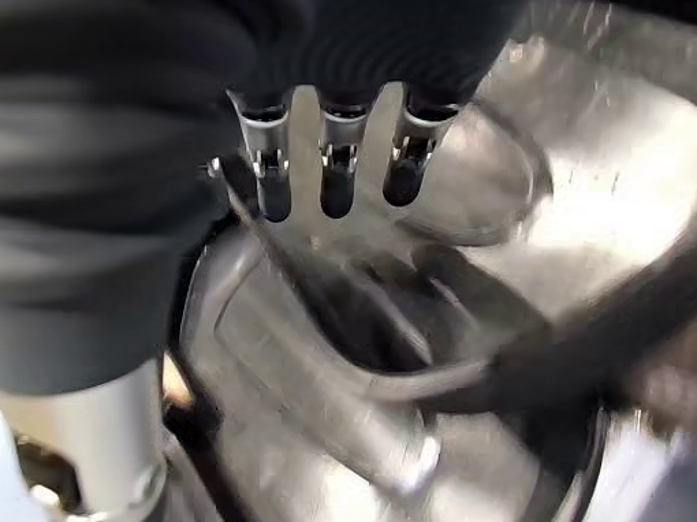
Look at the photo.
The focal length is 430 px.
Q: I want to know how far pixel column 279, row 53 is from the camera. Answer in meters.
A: 0.068 m
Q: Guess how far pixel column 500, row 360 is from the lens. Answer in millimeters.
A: 131 mm
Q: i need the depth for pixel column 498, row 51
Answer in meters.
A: 0.085 m
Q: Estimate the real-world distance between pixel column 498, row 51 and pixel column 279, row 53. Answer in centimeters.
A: 4.2 cm
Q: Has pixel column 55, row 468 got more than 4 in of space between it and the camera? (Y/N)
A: N
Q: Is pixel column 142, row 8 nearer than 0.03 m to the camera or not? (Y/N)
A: N
